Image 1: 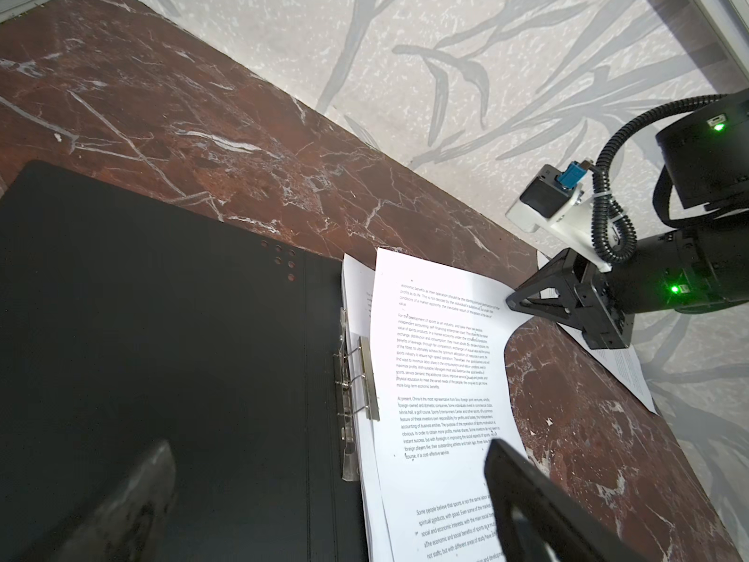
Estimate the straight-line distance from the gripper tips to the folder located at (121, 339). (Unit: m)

about 0.183 m

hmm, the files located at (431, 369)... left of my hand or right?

right

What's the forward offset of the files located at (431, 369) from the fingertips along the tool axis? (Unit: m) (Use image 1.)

about 0.202 m

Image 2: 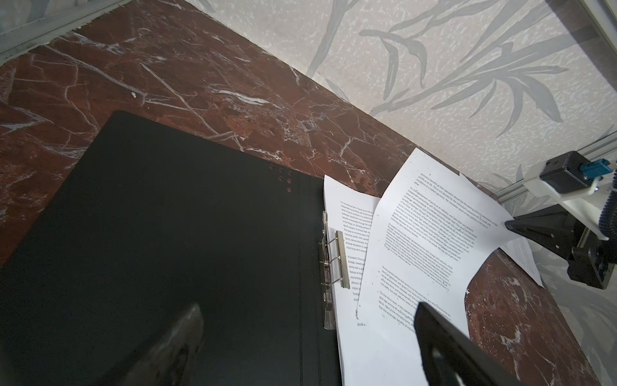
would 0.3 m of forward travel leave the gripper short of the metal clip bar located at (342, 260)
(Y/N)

N

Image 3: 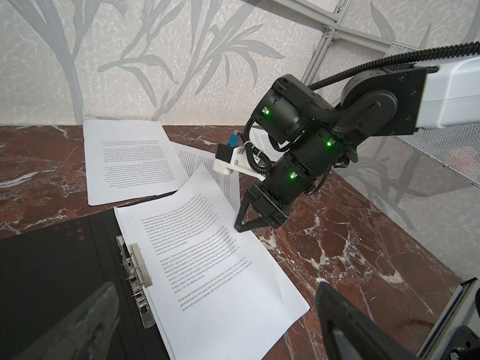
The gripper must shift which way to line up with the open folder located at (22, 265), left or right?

left

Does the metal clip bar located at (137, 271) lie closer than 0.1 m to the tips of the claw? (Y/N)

N

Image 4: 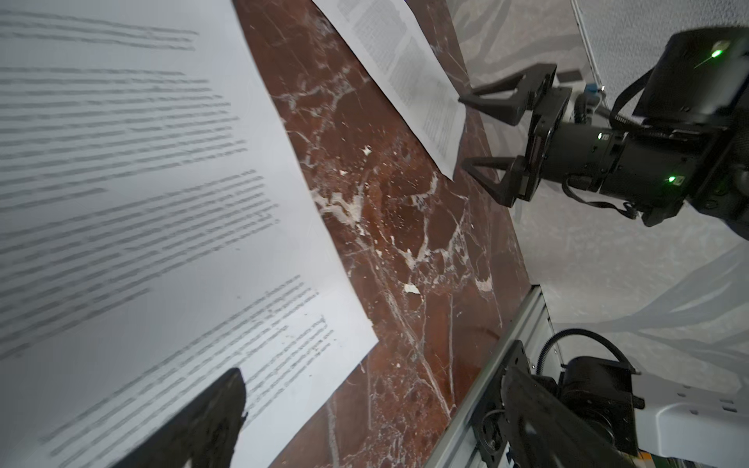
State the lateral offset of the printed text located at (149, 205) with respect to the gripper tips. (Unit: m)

left 0.129 m

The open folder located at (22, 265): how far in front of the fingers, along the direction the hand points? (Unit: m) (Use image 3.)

about 0.142 m

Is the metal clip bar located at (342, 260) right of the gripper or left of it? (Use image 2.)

right

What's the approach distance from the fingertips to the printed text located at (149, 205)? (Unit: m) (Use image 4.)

about 0.084 m

